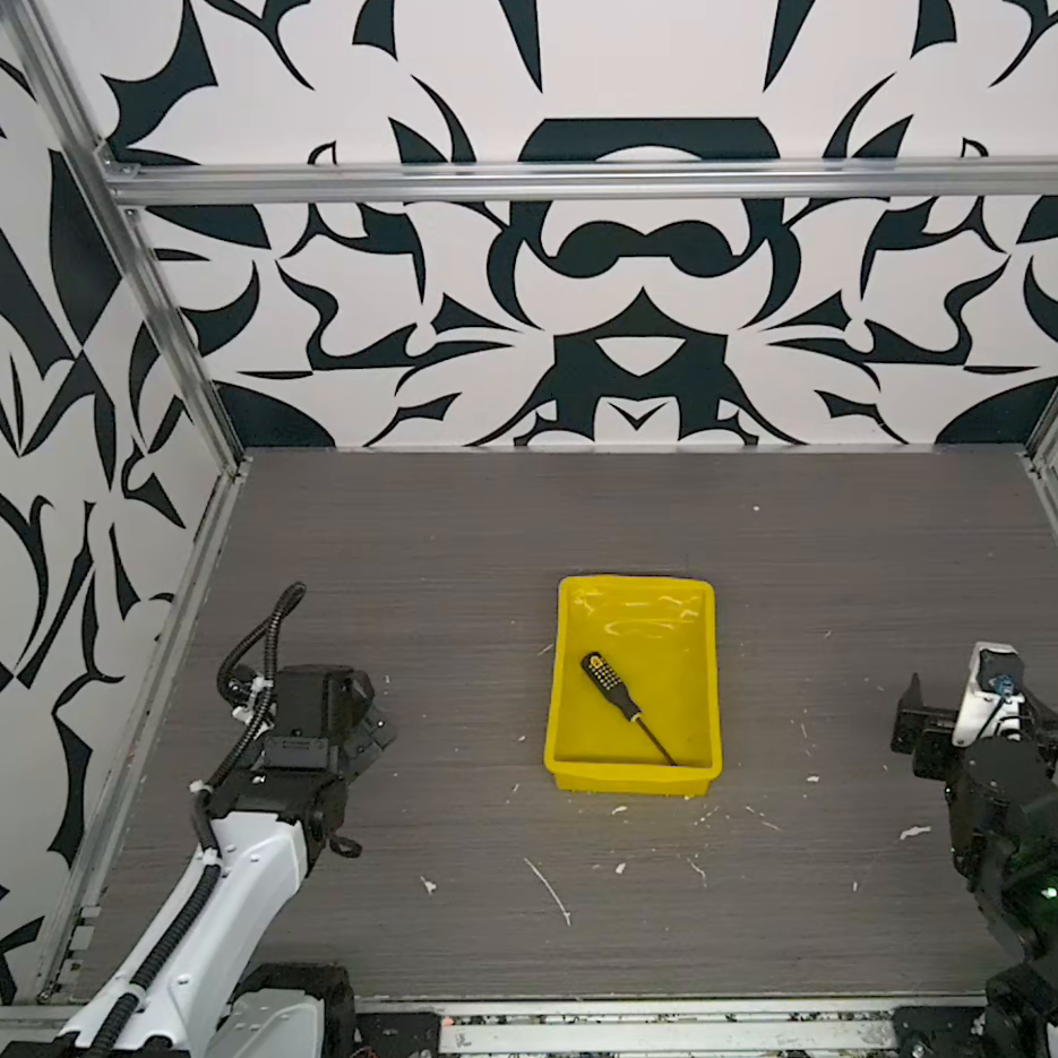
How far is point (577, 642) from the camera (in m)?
1.035
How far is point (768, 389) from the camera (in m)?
1.207
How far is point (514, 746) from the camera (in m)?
0.954
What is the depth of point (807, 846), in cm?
87.9
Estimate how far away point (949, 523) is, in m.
1.198
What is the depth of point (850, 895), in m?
0.848
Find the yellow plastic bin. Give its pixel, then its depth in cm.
(634, 707), 95.9 cm
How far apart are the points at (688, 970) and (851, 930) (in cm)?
16.2
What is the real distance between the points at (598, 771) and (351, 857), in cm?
25.0
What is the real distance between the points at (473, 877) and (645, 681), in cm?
28.3
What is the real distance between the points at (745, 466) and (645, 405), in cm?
17.5
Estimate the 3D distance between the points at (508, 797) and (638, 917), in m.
0.182
